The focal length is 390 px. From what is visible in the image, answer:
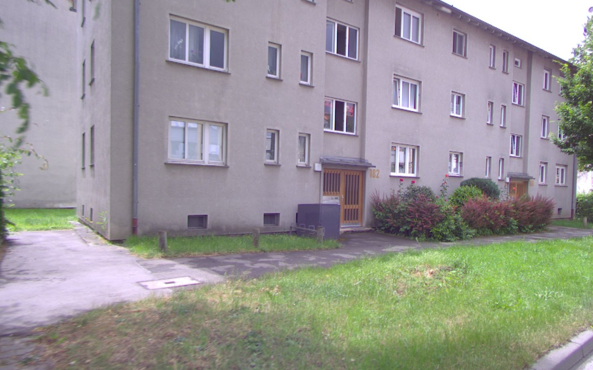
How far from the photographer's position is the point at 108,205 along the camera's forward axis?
9910mm

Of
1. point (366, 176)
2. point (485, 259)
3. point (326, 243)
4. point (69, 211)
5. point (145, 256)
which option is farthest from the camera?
point (69, 211)

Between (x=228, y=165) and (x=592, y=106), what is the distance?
34.9 ft

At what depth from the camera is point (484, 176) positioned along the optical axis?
16263mm

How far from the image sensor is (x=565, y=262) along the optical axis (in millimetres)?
7266

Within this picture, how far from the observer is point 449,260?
7.12m

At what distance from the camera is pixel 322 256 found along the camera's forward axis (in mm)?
8459

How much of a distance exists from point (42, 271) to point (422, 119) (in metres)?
14.1

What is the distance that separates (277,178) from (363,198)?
3773 mm

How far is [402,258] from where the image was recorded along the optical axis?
7106 mm

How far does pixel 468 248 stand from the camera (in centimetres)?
833

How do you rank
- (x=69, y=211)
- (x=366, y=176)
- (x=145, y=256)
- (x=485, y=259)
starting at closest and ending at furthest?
1. (x=485, y=259)
2. (x=145, y=256)
3. (x=366, y=176)
4. (x=69, y=211)

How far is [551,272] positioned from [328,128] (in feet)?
28.6

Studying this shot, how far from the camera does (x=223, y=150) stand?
453 inches

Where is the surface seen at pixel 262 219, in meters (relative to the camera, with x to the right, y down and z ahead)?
(-1.06, 1.02, 12.02)

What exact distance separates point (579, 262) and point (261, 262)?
611 cm

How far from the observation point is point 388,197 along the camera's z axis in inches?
533

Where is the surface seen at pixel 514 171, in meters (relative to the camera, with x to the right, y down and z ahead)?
(11.70, -0.69, 20.87)

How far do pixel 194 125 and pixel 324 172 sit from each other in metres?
4.58

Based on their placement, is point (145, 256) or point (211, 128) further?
point (211, 128)

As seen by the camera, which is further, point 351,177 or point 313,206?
point 351,177

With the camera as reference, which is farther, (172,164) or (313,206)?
(313,206)

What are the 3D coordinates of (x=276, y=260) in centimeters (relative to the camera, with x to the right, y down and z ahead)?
(-41, 147, 783)
